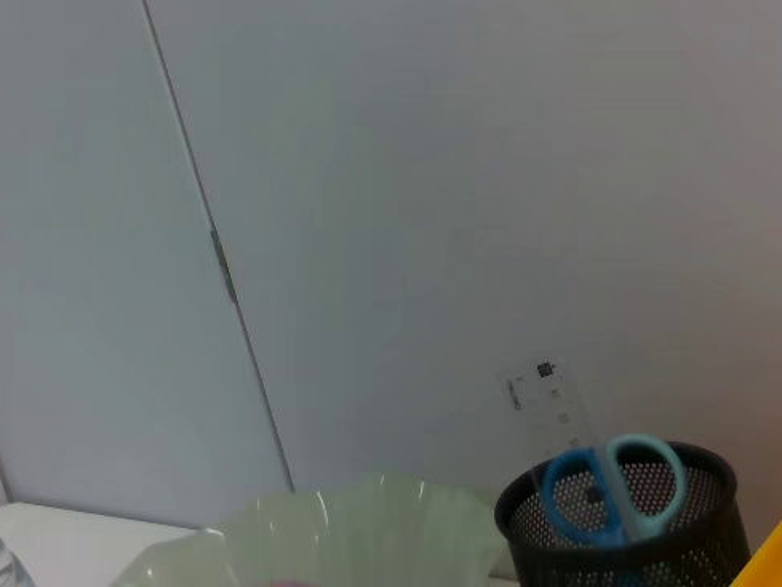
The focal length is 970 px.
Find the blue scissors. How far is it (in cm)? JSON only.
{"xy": [627, 523], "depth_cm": 34.8}
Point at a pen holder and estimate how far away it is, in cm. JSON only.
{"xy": [702, 551], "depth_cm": 30.7}
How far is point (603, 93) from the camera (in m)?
0.40
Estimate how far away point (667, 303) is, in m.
0.41
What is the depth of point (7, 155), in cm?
75.2
